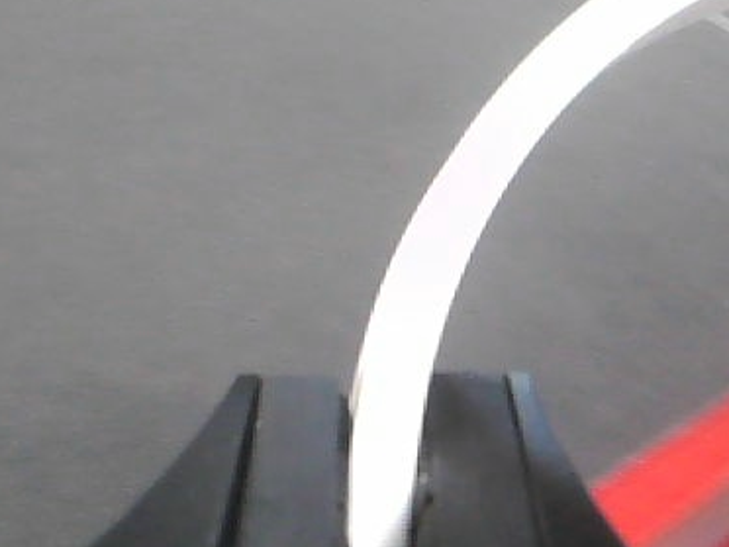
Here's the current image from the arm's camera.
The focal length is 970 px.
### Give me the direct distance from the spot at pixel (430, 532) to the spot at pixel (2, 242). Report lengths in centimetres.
It's about 44.9 centimetres.

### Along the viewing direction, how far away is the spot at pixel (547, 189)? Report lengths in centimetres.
It's 62.7 centimetres away.

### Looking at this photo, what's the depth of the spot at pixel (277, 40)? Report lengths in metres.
It's 0.720 metres away.

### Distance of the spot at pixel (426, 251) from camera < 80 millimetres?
No.

